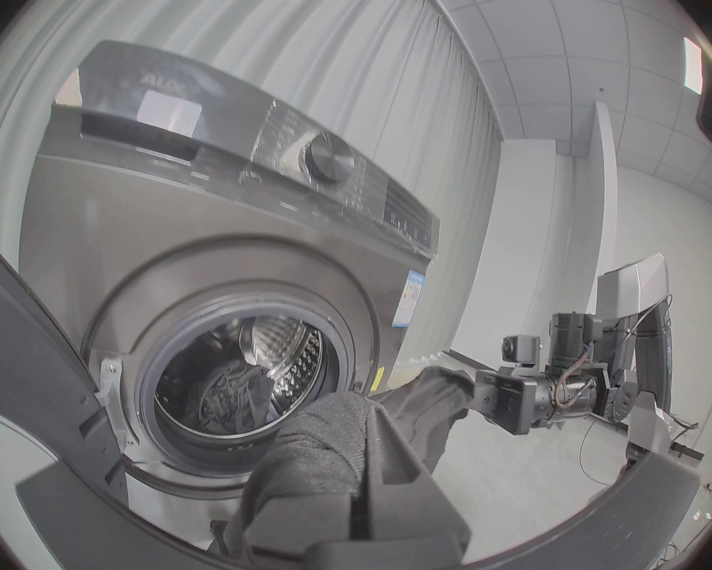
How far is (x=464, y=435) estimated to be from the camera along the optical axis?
956 mm

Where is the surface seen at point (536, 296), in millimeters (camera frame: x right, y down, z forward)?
(1921, 117, 1859)

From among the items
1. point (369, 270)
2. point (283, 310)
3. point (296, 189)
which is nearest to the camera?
point (296, 189)

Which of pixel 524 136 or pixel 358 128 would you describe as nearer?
pixel 358 128

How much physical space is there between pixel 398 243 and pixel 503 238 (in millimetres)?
2377

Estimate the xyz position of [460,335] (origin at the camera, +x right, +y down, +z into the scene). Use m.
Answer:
(1.219, 0.581, 2.305)

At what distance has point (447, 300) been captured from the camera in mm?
1915

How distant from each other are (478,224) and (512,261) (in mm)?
576

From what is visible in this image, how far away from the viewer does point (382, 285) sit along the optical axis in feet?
1.164

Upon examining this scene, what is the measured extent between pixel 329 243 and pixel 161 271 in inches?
7.38

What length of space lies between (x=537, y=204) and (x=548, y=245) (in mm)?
473

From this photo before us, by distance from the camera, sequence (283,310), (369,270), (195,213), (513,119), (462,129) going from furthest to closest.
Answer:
1. (513,119)
2. (462,129)
3. (369,270)
4. (283,310)
5. (195,213)

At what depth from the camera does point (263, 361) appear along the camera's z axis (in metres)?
0.544

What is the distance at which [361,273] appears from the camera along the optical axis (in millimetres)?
317

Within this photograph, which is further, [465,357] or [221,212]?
[465,357]

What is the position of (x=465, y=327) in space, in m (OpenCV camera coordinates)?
(1.262, 0.490, 2.284)

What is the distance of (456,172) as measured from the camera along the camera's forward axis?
145.8 cm

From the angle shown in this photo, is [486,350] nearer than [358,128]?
No

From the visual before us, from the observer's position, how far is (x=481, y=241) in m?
2.145

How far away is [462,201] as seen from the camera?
5.314 ft

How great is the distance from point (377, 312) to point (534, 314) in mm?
2405

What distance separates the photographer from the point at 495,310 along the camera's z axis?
2091mm

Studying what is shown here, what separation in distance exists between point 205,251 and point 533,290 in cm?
263.0
